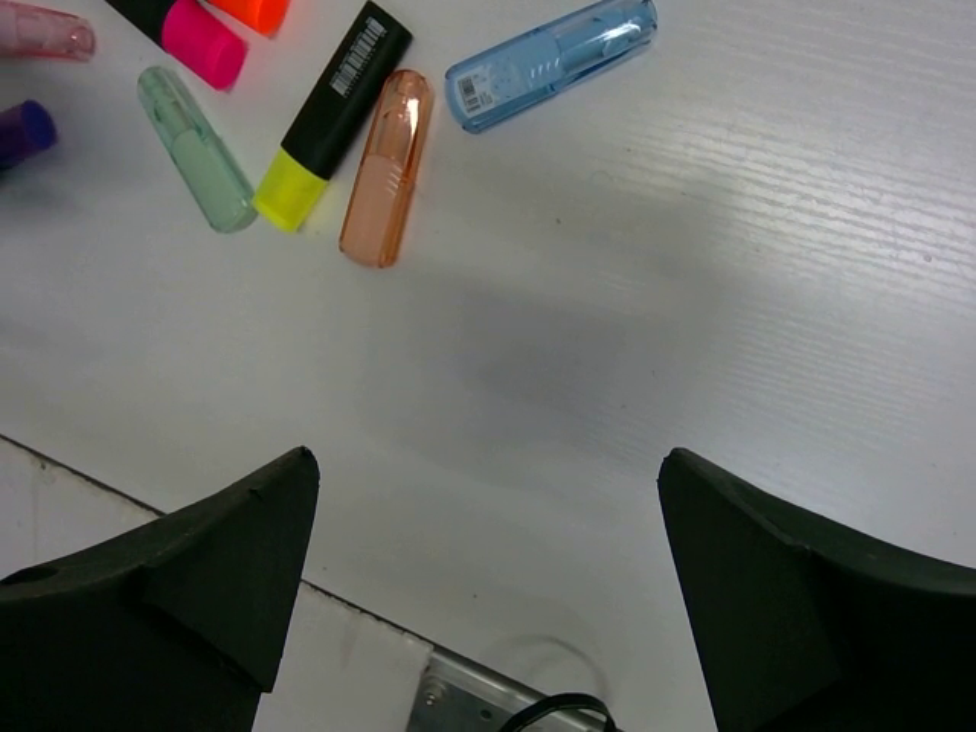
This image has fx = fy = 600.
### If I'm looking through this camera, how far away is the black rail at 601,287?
I can't see the black rail here.

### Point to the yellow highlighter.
328,115

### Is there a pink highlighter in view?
Yes

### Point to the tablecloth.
The camera can't see the tablecloth from here.

